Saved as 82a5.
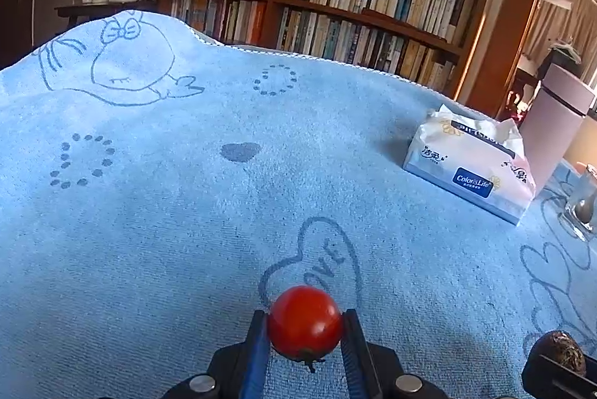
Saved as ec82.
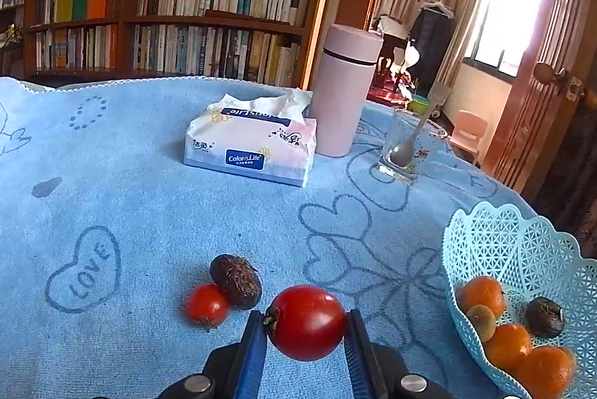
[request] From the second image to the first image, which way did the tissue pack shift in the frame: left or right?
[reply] right
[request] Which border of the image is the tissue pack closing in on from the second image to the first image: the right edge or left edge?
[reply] right edge
